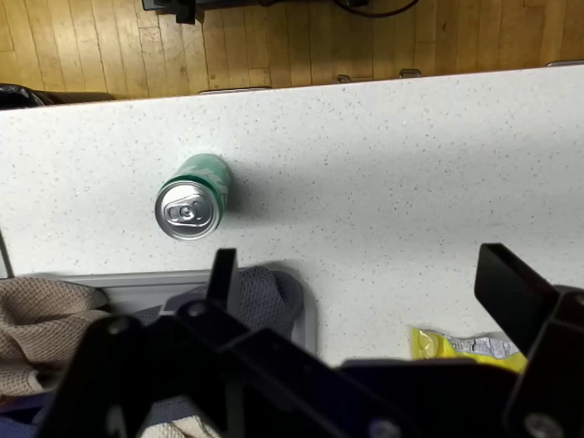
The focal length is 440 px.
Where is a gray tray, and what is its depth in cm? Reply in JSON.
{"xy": [136, 291], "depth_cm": 49.7}
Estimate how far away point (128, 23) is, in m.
1.239
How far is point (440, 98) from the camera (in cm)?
44.2
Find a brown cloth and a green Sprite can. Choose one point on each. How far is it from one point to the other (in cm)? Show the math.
Brown cloth: pixel (17, 326), depth ≈ 42.2 cm
Green Sprite can: pixel (190, 205), depth ≈ 36.5 cm
Gap across the image ≈ 20.8 cm
Depth gap = 42.2 − 36.5 = 5.7 cm
Total distance = √(gap across the image² + depth gap²) = √(20.8² + 5.7²) = 21.6 cm
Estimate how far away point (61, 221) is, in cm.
47.7
